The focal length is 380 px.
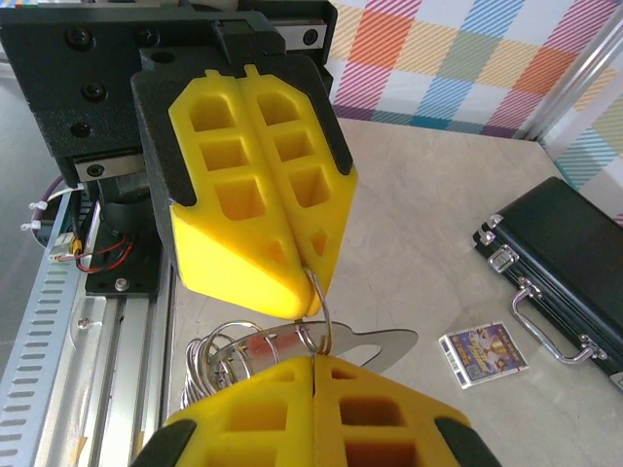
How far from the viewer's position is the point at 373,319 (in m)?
0.448

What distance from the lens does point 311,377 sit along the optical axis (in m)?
0.078

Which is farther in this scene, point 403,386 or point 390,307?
point 390,307

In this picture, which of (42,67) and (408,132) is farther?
(408,132)

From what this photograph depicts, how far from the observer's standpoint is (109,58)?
103 mm

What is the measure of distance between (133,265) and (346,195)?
0.367 meters

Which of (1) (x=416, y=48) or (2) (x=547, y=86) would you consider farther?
(2) (x=547, y=86)

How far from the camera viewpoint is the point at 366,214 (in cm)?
55.1

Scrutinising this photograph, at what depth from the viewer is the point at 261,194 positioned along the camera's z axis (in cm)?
9.2

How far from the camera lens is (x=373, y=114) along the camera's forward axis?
763 mm

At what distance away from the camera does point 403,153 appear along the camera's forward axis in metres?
0.664

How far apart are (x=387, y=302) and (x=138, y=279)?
11.26 inches

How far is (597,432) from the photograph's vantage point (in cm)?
42.7

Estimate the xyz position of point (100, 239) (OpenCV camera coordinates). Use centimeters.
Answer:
(-22.5, 0.5, 41.5)

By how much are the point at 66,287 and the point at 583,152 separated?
892 millimetres

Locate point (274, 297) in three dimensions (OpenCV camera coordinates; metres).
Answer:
(-0.008, 0.015, 0.092)

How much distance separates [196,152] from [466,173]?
2.186ft
